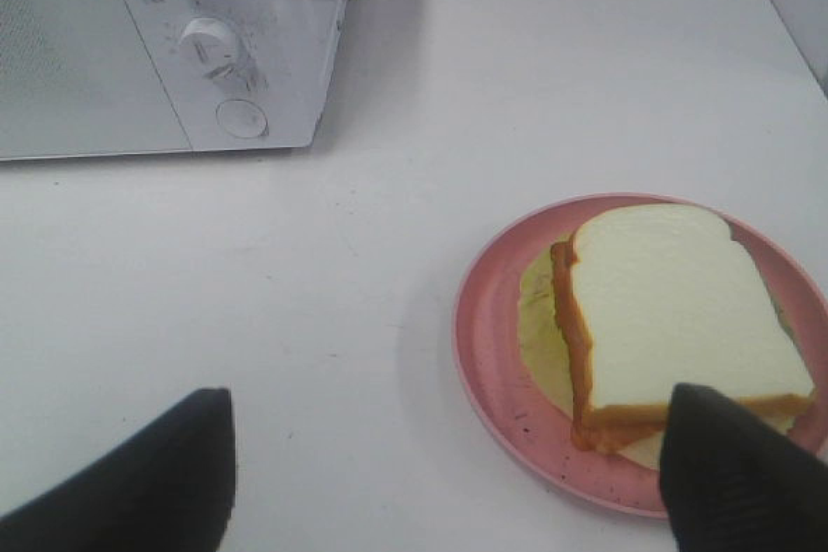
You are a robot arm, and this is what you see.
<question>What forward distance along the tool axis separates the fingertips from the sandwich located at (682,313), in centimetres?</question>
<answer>22.6 centimetres</answer>
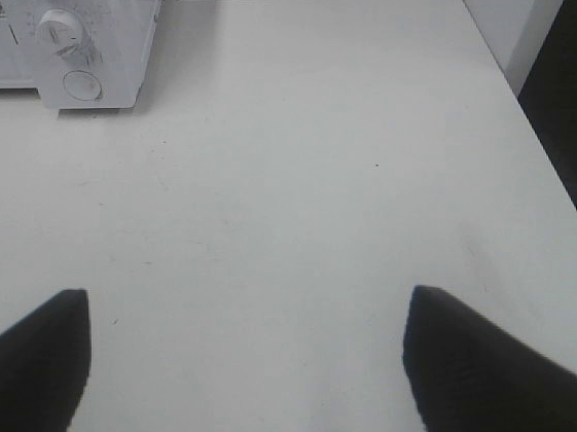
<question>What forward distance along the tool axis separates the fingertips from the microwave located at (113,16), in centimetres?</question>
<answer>37.4 centimetres</answer>
